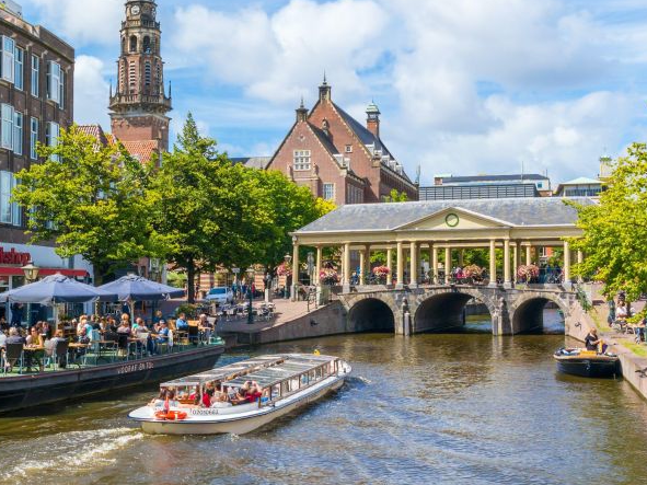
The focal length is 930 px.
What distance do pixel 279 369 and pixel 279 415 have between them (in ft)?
14.4

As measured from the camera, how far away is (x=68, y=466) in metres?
20.7

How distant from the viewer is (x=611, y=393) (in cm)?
3443

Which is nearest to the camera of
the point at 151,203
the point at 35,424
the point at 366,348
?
the point at 35,424

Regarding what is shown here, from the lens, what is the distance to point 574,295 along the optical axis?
214 ft

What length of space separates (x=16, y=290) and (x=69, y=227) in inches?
458

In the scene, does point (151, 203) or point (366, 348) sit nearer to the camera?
point (151, 203)

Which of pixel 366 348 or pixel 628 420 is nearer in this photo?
pixel 628 420

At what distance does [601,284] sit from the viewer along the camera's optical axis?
69973mm

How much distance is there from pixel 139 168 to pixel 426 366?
19.9m

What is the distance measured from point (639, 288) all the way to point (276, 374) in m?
17.3

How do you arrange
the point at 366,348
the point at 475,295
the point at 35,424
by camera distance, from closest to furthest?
the point at 35,424, the point at 366,348, the point at 475,295

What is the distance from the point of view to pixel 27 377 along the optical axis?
27.1m

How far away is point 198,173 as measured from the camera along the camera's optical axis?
58038 mm

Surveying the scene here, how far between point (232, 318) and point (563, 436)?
36.2 m

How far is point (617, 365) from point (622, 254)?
461 cm

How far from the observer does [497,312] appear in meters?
67.4

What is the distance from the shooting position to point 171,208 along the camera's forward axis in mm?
56753

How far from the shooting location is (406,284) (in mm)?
71571

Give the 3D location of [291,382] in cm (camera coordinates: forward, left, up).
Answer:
(3173, 108, -472)

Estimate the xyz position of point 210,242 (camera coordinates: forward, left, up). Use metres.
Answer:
(57.54, 6.98, 0.00)

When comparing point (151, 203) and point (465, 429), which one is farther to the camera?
point (151, 203)

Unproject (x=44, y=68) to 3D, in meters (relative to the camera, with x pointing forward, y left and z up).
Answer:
(51.87, 15.84, 9.87)
